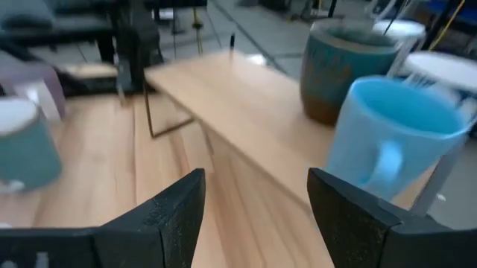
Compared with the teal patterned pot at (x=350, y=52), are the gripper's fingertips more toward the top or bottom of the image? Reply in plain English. The gripper's fingertips are closer to the bottom edge than the teal patterned pot at (x=350, y=52).
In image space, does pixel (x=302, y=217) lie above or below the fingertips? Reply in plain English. In the 2D image, pixel (x=302, y=217) is below the fingertips.
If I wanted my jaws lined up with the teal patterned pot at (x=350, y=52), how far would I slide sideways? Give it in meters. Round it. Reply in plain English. To line the gripper up with the teal patterned pot at (x=350, y=52), it needs to move 0.10 meters to the right.
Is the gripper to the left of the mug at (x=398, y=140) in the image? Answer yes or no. yes
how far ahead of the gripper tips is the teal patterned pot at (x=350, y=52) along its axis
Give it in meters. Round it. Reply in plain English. The remaining forward travel before the fingers are even with the teal patterned pot at (x=350, y=52) is 0.16 meters.
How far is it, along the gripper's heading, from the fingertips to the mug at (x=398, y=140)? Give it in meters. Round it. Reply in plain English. Measured along the approach axis, the fingertips are short of the mug at (x=398, y=140) by 0.06 meters.
